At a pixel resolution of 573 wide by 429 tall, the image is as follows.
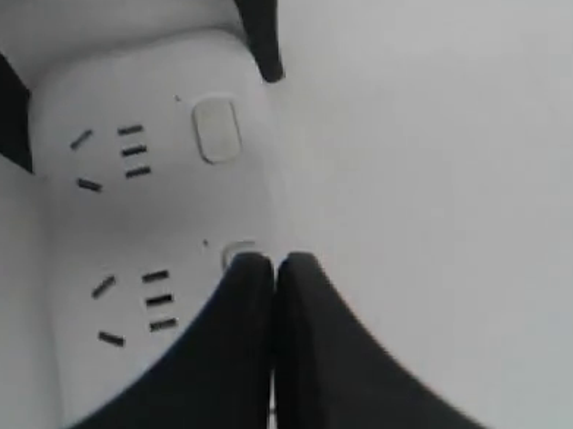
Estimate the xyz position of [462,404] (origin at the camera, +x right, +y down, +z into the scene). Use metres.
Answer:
(0.049, 0.053, 0.212)

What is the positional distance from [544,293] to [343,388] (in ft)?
0.494

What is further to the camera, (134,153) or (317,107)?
(317,107)

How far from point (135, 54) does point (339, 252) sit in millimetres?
86

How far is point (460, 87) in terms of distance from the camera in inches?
8.99

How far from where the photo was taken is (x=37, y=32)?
24.2 cm

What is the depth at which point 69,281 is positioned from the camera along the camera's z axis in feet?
0.656

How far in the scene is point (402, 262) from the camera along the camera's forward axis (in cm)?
21.8

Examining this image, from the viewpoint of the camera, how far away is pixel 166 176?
0.204 meters

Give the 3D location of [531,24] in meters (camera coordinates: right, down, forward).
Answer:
(0.078, -0.061, 0.230)

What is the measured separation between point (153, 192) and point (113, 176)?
0.013m

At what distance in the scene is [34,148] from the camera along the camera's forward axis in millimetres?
209

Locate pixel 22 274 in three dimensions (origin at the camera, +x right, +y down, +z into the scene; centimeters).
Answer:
(-8.2, 1.8, 22.6)

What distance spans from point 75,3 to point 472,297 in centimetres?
16.2

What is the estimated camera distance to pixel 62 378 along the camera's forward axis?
19.6 cm

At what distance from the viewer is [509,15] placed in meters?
0.231

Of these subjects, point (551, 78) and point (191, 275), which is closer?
point (191, 275)

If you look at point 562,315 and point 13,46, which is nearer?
point 562,315

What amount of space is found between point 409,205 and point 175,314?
0.256 ft

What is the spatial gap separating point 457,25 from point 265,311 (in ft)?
0.536

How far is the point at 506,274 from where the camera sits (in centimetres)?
21.4
